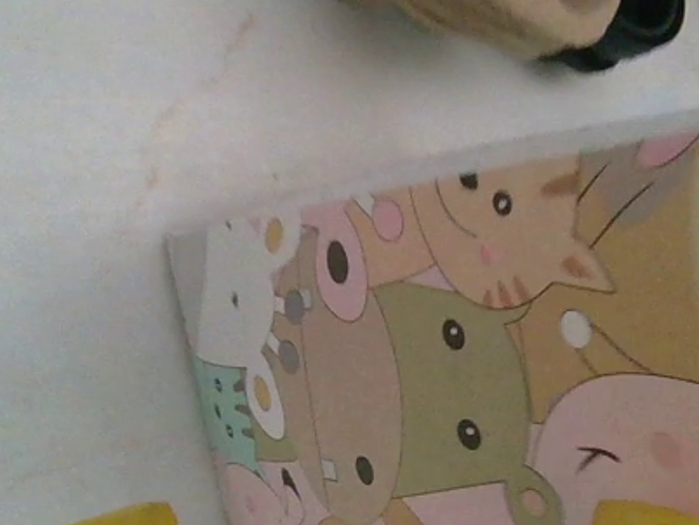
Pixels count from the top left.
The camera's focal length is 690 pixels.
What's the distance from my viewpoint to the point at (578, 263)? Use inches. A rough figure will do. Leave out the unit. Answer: 4
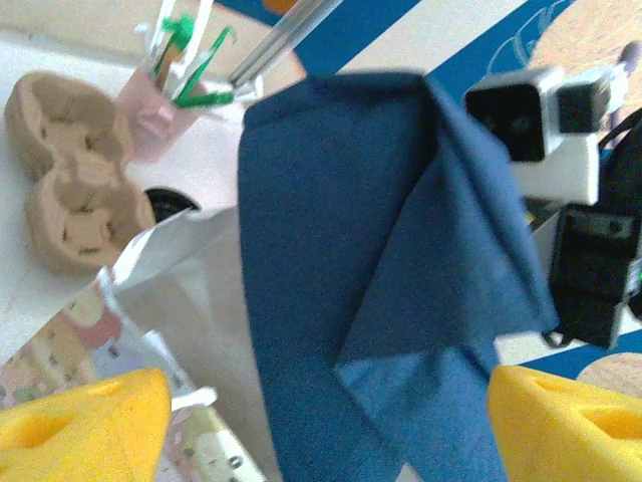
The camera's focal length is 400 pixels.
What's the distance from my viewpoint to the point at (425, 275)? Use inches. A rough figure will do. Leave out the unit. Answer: 5
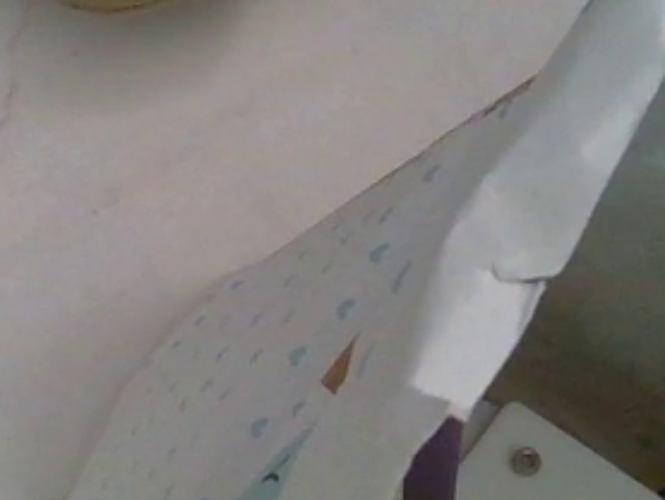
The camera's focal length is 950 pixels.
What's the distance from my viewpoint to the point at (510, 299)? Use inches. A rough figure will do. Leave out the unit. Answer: 3
